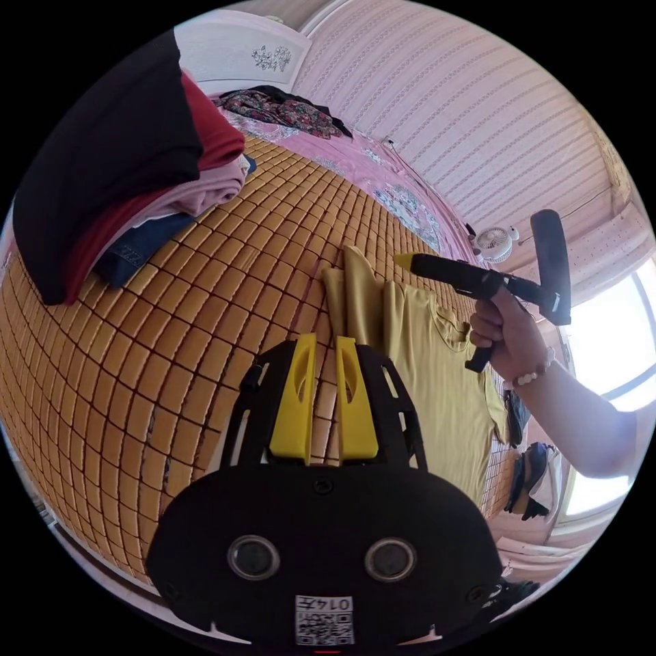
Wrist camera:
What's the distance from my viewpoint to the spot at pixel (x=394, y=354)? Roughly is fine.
10 inches.
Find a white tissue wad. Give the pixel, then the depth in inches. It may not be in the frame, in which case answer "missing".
missing
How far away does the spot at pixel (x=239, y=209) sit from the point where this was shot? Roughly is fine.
8 inches.
